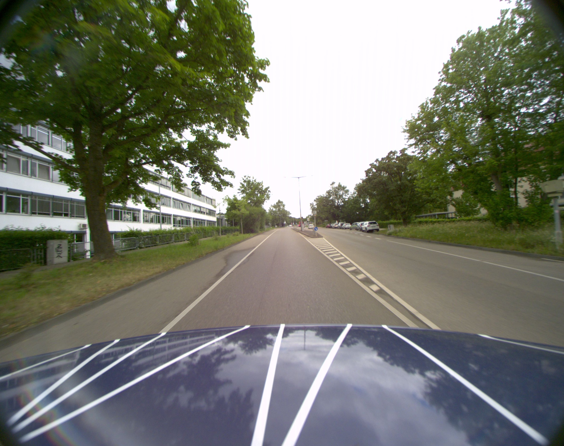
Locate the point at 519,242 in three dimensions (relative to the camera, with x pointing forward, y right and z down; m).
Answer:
(9.11, 10.86, 0.78)

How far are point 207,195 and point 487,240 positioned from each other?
6196 centimetres

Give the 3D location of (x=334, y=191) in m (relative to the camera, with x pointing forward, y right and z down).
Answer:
(67.92, 17.53, -11.35)

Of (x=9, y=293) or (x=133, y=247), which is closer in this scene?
(x=9, y=293)

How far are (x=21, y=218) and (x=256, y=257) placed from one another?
2396cm

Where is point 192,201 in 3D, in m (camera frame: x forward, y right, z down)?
(51.52, -23.53, -6.10)

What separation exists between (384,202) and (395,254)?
62.6 ft

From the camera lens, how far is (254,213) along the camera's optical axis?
108 feet

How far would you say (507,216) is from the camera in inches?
469

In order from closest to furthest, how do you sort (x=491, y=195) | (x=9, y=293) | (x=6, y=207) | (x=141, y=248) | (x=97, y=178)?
1. (x=9, y=293)
2. (x=97, y=178)
3. (x=491, y=195)
4. (x=141, y=248)
5. (x=6, y=207)

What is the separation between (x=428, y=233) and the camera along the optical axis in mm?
15639

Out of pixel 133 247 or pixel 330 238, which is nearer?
pixel 133 247

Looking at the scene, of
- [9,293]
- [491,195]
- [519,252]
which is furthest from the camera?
[491,195]

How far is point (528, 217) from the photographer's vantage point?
37.9 ft

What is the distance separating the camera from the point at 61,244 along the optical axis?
9.60 m

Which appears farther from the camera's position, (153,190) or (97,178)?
(153,190)

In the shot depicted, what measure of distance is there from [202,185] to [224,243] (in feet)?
17.1

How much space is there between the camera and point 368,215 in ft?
203

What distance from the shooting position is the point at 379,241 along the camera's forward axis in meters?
17.1

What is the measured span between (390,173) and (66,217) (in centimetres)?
4025

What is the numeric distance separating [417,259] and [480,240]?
523cm

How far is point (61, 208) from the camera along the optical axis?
24.3 meters

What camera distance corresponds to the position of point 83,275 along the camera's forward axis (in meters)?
6.04
